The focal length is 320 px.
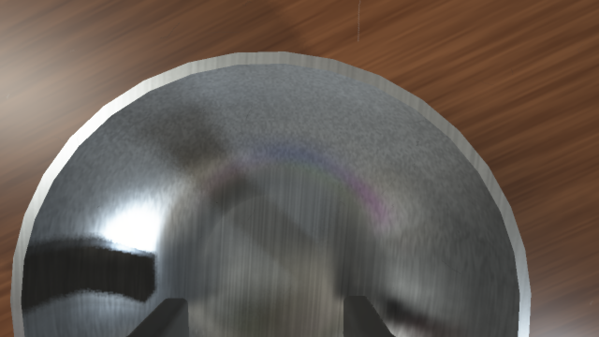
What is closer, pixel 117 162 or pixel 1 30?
pixel 117 162

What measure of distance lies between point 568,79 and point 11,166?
21.5cm

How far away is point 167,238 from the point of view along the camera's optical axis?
4.69 inches

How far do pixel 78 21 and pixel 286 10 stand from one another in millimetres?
78

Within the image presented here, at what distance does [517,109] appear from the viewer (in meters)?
0.120

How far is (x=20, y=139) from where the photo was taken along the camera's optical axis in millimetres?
123

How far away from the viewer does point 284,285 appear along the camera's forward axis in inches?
4.86

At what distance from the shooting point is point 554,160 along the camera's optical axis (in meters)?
0.122

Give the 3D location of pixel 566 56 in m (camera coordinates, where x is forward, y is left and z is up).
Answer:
(0.118, -0.099, 0.041)

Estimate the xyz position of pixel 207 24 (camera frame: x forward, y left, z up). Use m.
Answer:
(0.118, 0.034, 0.053)

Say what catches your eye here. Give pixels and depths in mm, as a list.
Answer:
- bowl (270, 211): 121 mm

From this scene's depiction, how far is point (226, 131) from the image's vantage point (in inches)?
4.19

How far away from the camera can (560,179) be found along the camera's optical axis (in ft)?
0.401

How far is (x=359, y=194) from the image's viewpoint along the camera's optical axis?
0.117 meters

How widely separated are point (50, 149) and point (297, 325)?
0.388ft

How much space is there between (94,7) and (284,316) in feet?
0.450

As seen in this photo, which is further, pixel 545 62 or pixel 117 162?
pixel 545 62

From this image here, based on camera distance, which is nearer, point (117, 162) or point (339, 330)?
point (117, 162)
